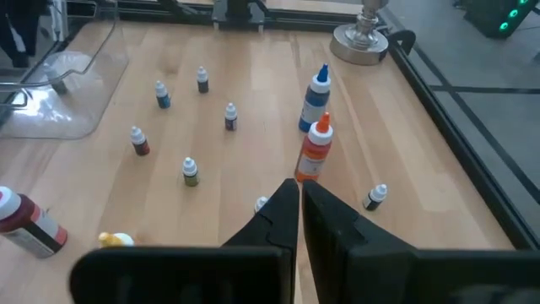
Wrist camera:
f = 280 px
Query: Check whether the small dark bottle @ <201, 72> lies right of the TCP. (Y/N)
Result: N
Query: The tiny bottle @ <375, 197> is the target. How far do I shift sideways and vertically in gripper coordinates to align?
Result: Right by 125 millimetres / down by 123 millimetres
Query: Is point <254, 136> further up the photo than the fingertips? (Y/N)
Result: Y
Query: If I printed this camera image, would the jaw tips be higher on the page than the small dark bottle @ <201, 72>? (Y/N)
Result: N
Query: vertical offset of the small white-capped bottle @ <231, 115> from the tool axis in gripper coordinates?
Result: Down by 42 millimetres
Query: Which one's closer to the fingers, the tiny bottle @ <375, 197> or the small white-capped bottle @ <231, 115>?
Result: The tiny bottle
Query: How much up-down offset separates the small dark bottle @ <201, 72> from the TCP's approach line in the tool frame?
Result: Up by 16 millimetres
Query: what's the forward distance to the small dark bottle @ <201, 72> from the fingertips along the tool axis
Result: 396 millimetres
